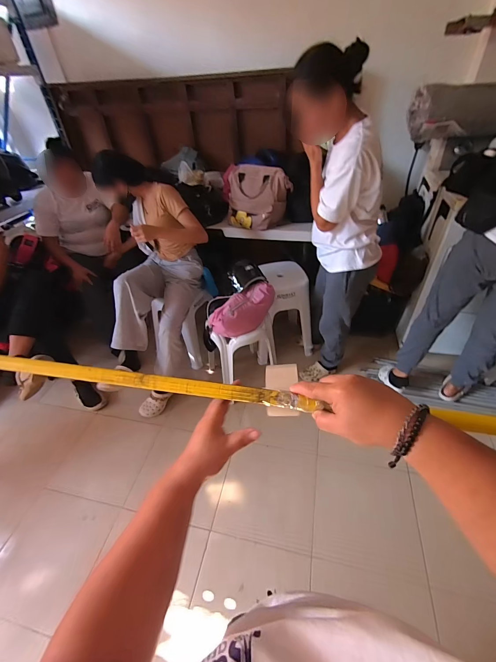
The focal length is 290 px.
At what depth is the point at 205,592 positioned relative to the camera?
1034 mm

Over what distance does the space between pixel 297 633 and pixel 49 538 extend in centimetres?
155.4

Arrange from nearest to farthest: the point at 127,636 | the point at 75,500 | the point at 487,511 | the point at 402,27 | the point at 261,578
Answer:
the point at 487,511 < the point at 127,636 < the point at 261,578 < the point at 75,500 < the point at 402,27

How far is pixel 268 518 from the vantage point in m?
1.215

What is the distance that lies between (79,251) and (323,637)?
2.130 m

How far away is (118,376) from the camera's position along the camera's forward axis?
0.378 metres

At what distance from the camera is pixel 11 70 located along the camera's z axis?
1.793 m

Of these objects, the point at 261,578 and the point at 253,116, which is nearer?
the point at 261,578

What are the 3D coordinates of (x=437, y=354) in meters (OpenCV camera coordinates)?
(1.010, 0.126, 1.569)

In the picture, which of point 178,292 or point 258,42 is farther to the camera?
point 258,42

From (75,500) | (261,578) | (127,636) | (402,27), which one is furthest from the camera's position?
(402,27)

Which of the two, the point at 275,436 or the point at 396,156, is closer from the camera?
the point at 275,436

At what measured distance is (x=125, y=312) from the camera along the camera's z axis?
4.349 feet

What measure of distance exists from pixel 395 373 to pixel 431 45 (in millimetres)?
1713

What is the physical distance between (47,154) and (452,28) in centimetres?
208.3

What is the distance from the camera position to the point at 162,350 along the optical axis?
1.409 meters

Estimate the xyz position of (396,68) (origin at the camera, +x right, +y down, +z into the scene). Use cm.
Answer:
(84.1, -148.1, 166.2)

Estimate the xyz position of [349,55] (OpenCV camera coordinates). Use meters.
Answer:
(0.296, -0.798, 0.853)

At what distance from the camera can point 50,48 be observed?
181.5 centimetres

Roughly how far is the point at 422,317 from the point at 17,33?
8.817 feet

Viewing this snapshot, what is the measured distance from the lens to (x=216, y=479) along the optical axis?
4.323 feet

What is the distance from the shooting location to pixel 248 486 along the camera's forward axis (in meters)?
1.311

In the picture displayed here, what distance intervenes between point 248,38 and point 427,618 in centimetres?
307.3
